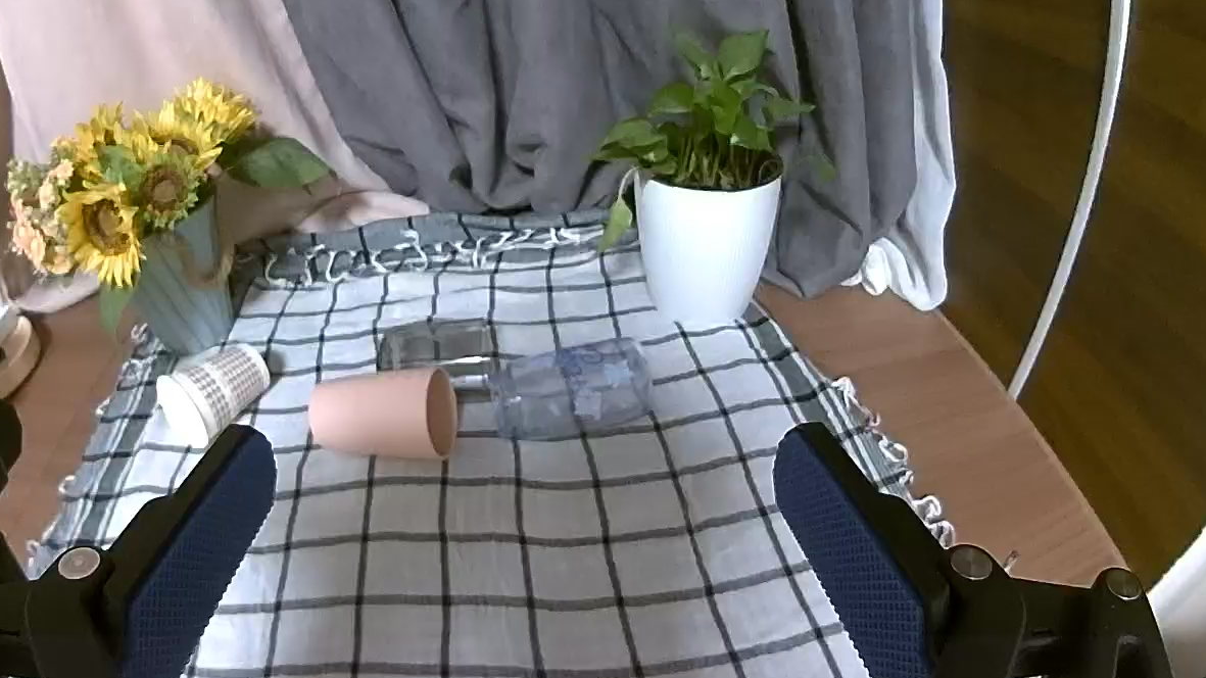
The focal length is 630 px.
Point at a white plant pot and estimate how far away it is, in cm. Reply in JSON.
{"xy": [705, 243], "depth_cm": 54.1}
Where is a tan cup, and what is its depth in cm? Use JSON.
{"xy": [398, 414], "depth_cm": 45.3}
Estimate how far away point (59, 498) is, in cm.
43.5
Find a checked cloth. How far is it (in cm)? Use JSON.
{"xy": [579, 644], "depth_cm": 33.3}
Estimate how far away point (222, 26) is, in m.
0.59
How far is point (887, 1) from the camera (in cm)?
46.6
